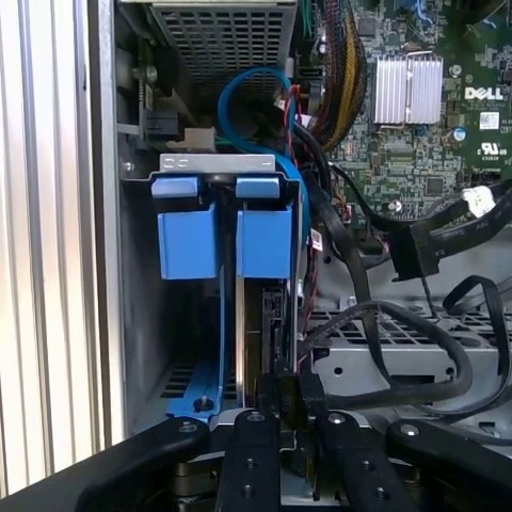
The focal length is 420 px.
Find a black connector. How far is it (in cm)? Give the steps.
Pixel: (412, 248)
Opposite edges: (391, 255), (433, 247)
Size in pixels = √((433 − 391)² + (255 − 247)²) = 43 px
Physical size ≈ 1.1 cm
Depth = focal length × physical size / size in pixels = 420 × 1.1 / 43 = 10.7 cm
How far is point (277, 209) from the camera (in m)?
0.165
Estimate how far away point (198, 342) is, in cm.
28.5
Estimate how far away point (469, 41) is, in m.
0.280
